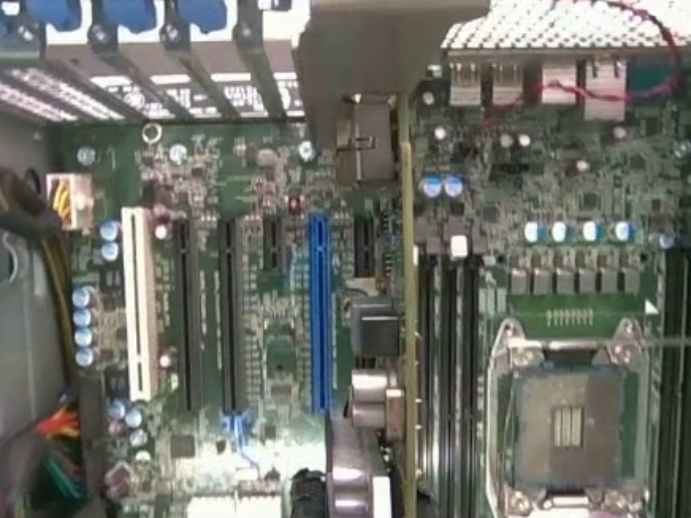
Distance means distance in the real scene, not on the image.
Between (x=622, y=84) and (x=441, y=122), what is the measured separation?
7.4 centimetres

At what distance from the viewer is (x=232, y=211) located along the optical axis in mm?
285

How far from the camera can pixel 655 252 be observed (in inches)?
11.45

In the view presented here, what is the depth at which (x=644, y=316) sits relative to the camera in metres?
0.292

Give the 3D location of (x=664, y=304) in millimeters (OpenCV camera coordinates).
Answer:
(148, 22, 291)

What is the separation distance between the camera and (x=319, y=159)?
286 millimetres

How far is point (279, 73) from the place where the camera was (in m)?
0.210

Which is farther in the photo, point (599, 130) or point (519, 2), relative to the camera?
point (599, 130)

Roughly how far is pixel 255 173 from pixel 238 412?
4.33 inches

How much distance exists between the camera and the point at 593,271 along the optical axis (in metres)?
0.289

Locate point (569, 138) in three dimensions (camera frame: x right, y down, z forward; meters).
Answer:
(0.101, -0.054, 0.289)

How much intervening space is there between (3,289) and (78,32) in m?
0.115

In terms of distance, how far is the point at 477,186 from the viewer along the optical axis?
0.288 meters

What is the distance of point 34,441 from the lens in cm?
23.4

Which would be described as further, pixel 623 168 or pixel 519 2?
pixel 623 168

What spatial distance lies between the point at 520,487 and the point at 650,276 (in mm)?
115

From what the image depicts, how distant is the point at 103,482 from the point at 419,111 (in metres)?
0.221

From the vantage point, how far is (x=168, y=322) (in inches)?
11.21

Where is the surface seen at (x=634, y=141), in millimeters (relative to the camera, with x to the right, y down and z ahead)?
(131, -53, 290)

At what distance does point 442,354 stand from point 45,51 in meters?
0.199

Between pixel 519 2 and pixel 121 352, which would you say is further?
pixel 121 352
